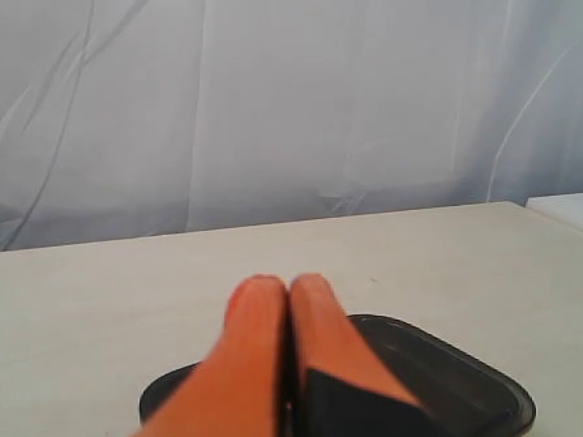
Which of the point at (141, 196) and the point at (42, 421) is at the greater distance from the camera?
a. the point at (141, 196)
b. the point at (42, 421)
-> a
For this image, determine the depth of the lid at (457, 373).
a. 78.2 cm
b. 130.1 cm
c. 216.2 cm
d. 47.0 cm
-> d
Based on this photo, what's the distance between the point at (547, 63) and the lid at (457, 373)?
a. 310.4 cm
b. 157.8 cm
c. 80.2 cm
d. 610.6 cm
-> c
In this picture, how far from the camera is the point at (138, 131)?
a. 41.9 cm
b. 78.3 cm
-> b
Where along the depth axis is the point at (172, 22), counting from the camera?
a. 149.5 cm
b. 74.4 cm
c. 37.1 cm
-> b
